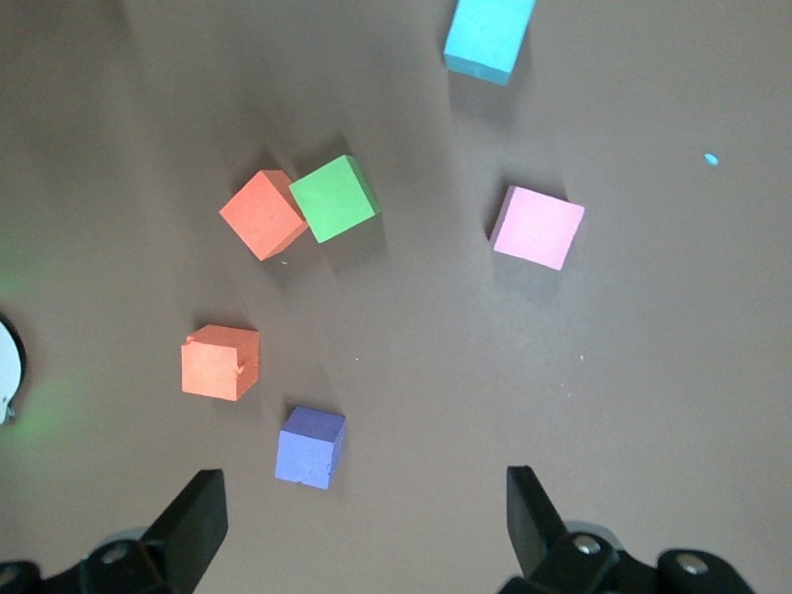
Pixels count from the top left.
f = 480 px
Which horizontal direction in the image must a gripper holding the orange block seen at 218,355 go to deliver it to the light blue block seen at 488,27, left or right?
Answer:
right
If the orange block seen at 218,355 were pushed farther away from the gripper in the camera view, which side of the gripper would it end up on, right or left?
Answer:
left
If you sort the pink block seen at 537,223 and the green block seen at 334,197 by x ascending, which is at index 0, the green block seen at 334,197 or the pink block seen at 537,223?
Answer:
the green block
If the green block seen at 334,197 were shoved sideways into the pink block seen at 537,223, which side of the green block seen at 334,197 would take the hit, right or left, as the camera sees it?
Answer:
right
